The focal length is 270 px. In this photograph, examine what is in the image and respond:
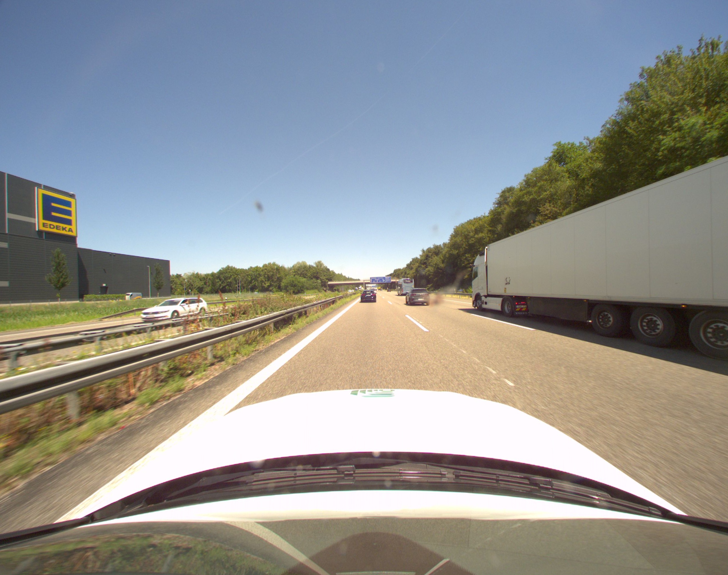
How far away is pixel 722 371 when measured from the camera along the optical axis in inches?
186

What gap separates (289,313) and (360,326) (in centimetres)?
291

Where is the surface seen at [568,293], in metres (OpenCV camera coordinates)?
(6.97, 0.25, 9.51)

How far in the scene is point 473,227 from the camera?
50.6 metres

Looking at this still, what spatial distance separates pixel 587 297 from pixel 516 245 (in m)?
4.71

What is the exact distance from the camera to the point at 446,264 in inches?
2306

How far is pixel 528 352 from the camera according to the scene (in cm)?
631

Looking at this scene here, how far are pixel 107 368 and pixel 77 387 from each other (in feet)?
1.29

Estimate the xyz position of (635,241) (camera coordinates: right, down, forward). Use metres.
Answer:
(6.92, -1.13, 7.07)

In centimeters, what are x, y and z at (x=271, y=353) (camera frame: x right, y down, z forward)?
(-241, 163, 669)

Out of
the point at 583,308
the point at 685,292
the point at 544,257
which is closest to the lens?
the point at 685,292

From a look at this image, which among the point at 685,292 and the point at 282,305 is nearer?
the point at 685,292

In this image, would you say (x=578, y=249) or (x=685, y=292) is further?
(x=578, y=249)

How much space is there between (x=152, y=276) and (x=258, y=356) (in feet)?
296

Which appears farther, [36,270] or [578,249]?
[36,270]

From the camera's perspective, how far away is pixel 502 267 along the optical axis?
1422cm

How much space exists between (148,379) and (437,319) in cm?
1114

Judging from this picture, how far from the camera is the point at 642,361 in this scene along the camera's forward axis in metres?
5.38

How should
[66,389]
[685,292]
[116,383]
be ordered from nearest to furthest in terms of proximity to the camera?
[66,389] → [116,383] → [685,292]

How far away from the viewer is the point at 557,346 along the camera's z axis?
22.7 feet

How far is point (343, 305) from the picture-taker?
26.9 m

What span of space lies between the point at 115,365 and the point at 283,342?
462cm

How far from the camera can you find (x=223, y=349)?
6.47 metres
